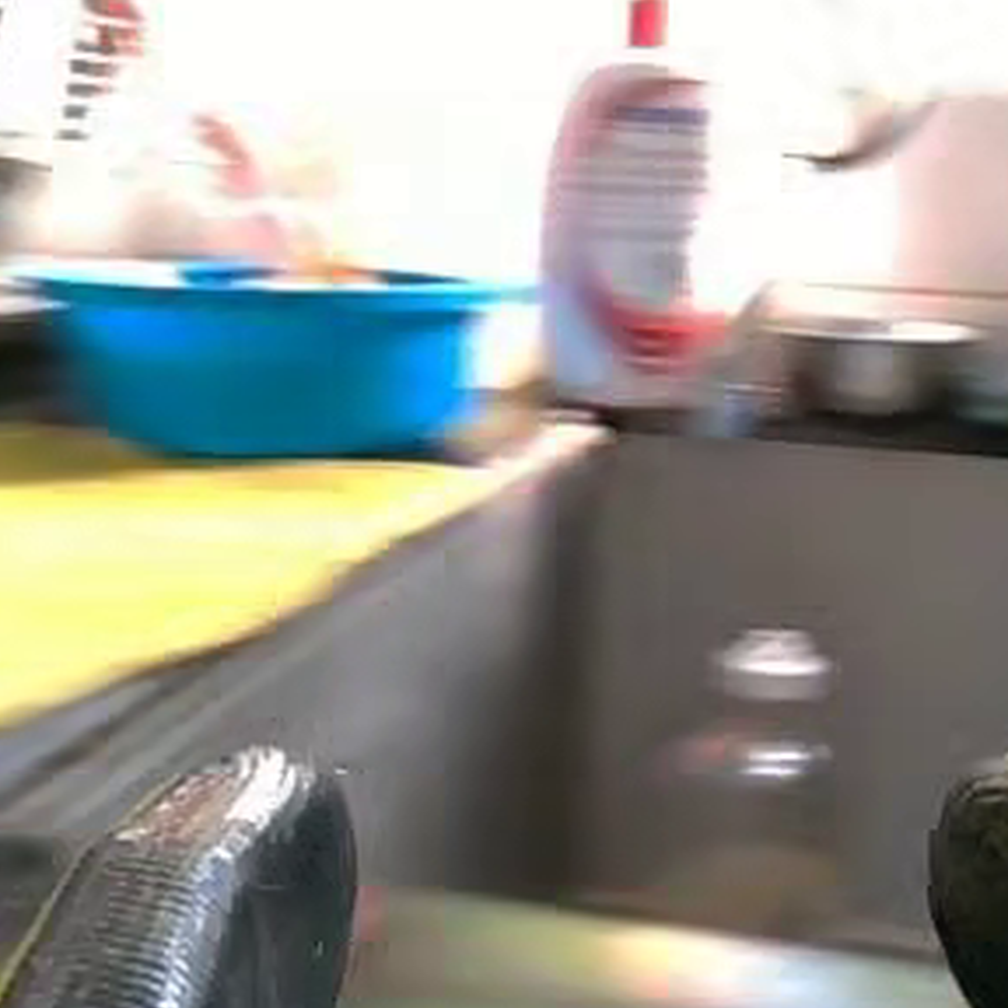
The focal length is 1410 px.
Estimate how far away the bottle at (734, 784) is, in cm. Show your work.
True size ≈ 6.5 cm
Edges: (663, 784), (831, 784)
Size in the image = 831 − 663 = 168 px
Depth = focal length × true size / size in the image = 1410 × 6.5 / 168 = 54.6 cm
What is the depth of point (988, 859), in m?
0.09
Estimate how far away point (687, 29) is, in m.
0.55
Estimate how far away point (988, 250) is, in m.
0.57
